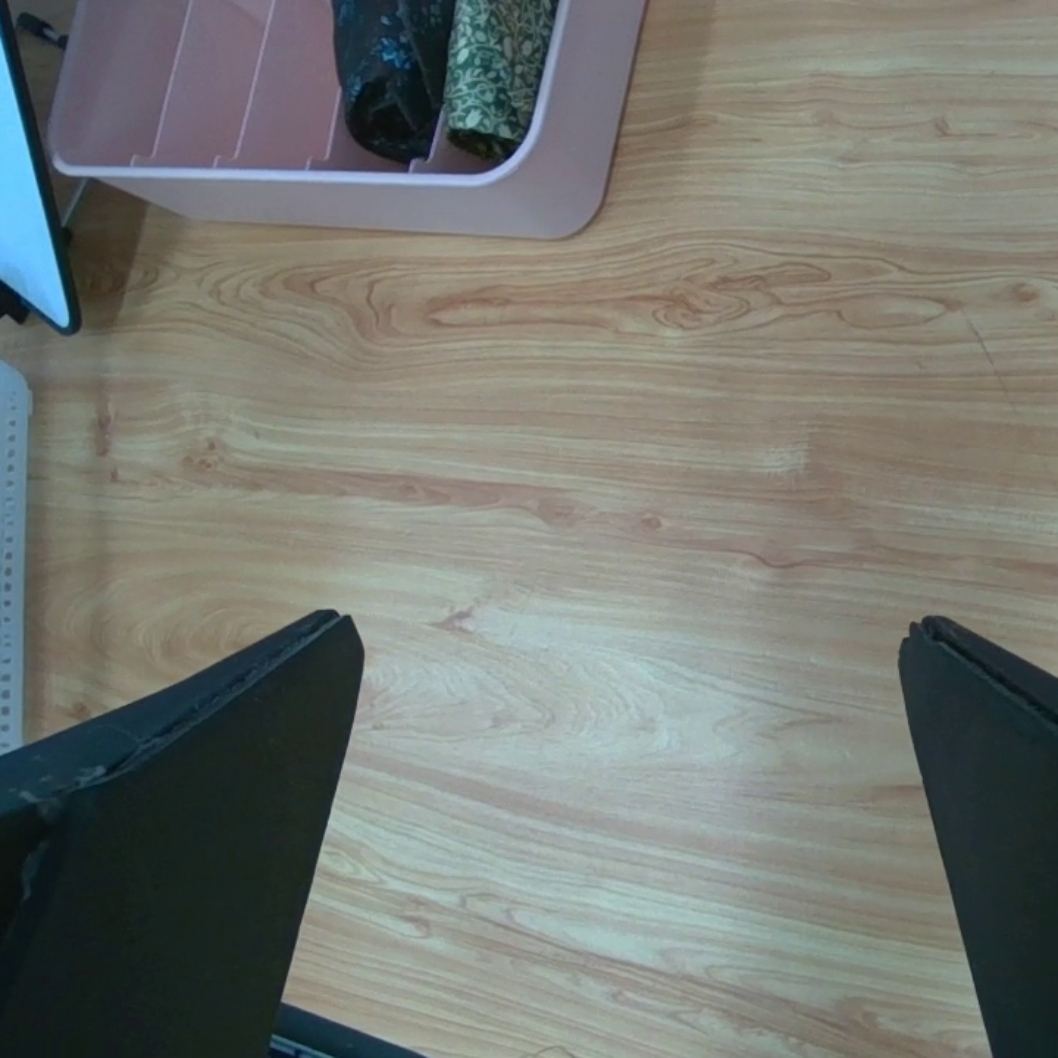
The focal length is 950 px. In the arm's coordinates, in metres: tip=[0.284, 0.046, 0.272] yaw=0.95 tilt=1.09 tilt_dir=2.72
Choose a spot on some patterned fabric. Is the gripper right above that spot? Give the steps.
Patterned fabric: pixel (479, 97)
Going straight down, the gripper lands at: (861, 669)
Offset right in the picture ≈ -0.128 m
Offset up in the picture ≈ 0.233 m
Picture right, in the arm's axes = (cos(yaw), sin(yaw)) = (cos(0.95), sin(0.95)) = (0.582, 0.813)
Picture up, in the arm's axes = (-sin(yaw), cos(yaw)) = (-0.813, 0.582)
Move = offset right × picture right + offset up × picture up = -0.128 × (0.582, 0.813) + 0.233 × (-0.813, 0.582) = (-0.264, 0.032) m
Goal = tip + move = (0.284, 0.046) + (-0.264, 0.032) = (0.020, 0.078) m
Distance to move = √((-0.264)² + 0.032²) = 0.266 m
Lined up (within 0.02 m)? 0.266 ≥ 0.02, so no
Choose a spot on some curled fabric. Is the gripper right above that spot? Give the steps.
Curled fabric: pixel (375, 90)
Going straight down, the gripper lands at: (861, 669)
Offset right in the picture ≈ -0.183 m
Offset up in the picture ≈ 0.253 m
Picture right, in the arm's axes = (cos(yaw), sin(yaw)) = (cos(0.95), sin(0.95)) = (0.582, 0.813)
Picture up, in the arm's axes = (-sin(yaw), cos(yaw)) = (-0.813, 0.582)
Move = offset right × picture right + offset up × picture up = -0.183 × (0.582, 0.813) + 0.253 × (-0.813, 0.582) = (-0.312, -0.002) m
Goal = tip + move = (0.284, 0.046) + (-0.312, -0.002) = (-0.028, 0.044) m
Distance to move = √((-0.312)² + (-0.002)²) = 0.312 m
Lined up (within 0.02 m)? 0.312 ≥ 0.02, so no
